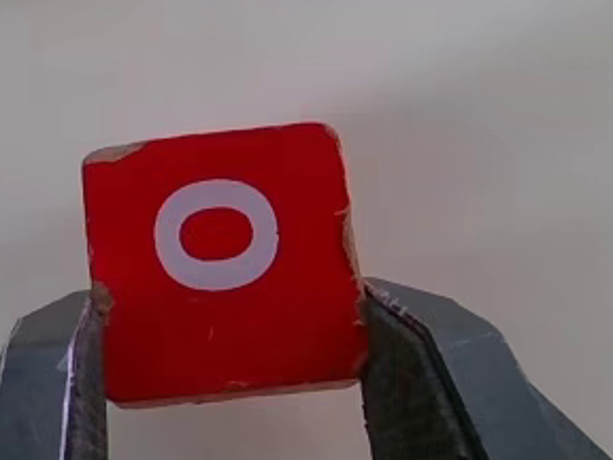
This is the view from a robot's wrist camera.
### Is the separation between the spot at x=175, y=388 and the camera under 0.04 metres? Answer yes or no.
No

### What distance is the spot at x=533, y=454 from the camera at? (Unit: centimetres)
6.8 centimetres, roughly.

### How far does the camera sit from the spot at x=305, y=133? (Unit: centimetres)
Roughly 10.7 centimetres from the viewpoint.

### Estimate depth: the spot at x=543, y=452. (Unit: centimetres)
It's roughly 6.8 centimetres from the lens.

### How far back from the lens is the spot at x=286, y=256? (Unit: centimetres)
The camera is 10.1 centimetres from the spot at x=286, y=256.

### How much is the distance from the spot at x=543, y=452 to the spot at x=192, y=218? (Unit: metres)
~0.050 metres

